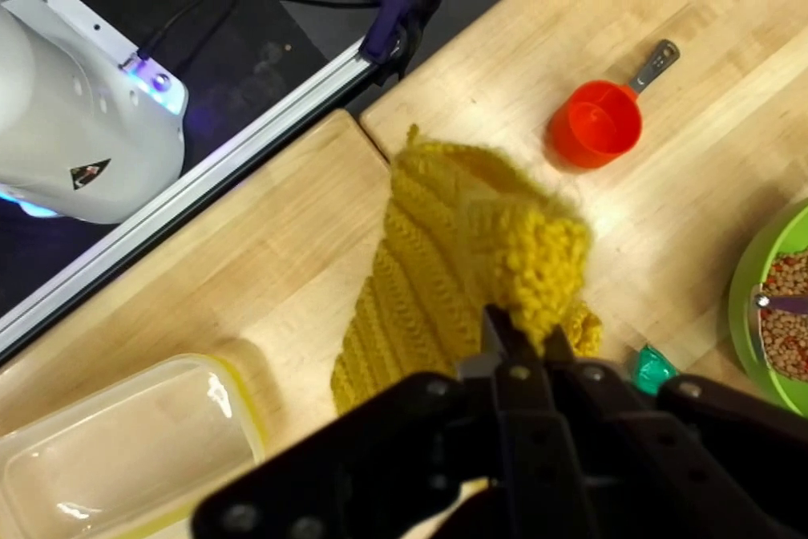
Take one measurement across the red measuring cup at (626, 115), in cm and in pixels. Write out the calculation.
Physical span ≈ 5.2 cm
Edges: (605, 80), (639, 137)
Span in the image = √((639 - 605)² + (137 - 80)²) = 66 px
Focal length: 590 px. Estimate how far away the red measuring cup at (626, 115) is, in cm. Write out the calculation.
Distance from the camera = focal length · physical span / span in the image = 590 · 5.2 / 66 = 46.5 cm
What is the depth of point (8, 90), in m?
0.339
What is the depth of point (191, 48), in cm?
55.6
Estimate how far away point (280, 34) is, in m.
0.560
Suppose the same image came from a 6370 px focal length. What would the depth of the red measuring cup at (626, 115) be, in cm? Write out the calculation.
Distance from the camera = focal length · physical span / span in the image = 6370 · 5.2 / 66 = 501.9 cm
